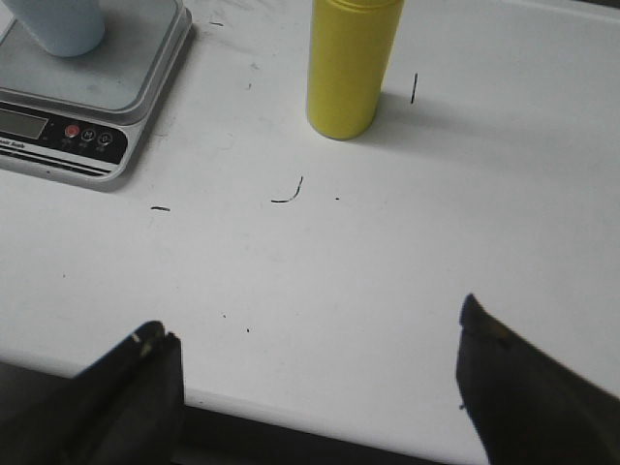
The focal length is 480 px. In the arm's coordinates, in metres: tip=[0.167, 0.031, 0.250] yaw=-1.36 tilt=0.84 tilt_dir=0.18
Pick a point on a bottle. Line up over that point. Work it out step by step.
Bottle: pixel (354, 31)
Going straight down, the gripper lands at: (310, 429)
Offset right in the picture: about 0.034 m
Offset up in the picture: about 0.246 m
Picture right, in the arm's axes = (cos(yaw), sin(yaw)) = (cos(-1.36), sin(-1.36)) = (0.209, -0.978)
Picture up, in the arm's axes = (-sin(yaw), cos(yaw)) = (0.978, 0.209)
Move = offset right * picture right + offset up * picture up = 0.034 * (0.209, -0.978) + 0.246 * (0.978, 0.209) = (0.248, 0.018) m
Goal = tip + move = (0.167, 0.031) + (0.248, 0.018) = (0.415, 0.049) m
Distance to move = sqrt(0.248^2 + 0.018^2) = 0.249 m
Lined up to begin with (within 0.02 m)? 0.249 >= 0.02, so no
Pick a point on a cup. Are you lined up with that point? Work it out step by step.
Cup: pixel (68, 28)
Going straight down, the gripper lands at: (310, 429)
Offset right in the picture: about -0.187 m
Offset up in the picture: about 0.287 m
Picture right, in the arm's axes = (cos(yaw), sin(yaw)) = (cos(-1.36), sin(-1.36)) = (0.209, -0.978)
Picture up, in the arm's axes = (-sin(yaw), cos(yaw)) = (0.978, 0.209)
Move = offset right * picture right + offset up * picture up = -0.187 * (0.209, -0.978) + 0.287 * (0.978, 0.209) = (0.242, 0.243) m
Goal = tip + move = (0.167, 0.031) + (0.242, 0.243) = (0.409, 0.274) m
Distance to move = sqrt(0.242^2 + 0.243^2) = 0.343 m
Lined up (within 0.02 m)? 0.343 >= 0.02, so no
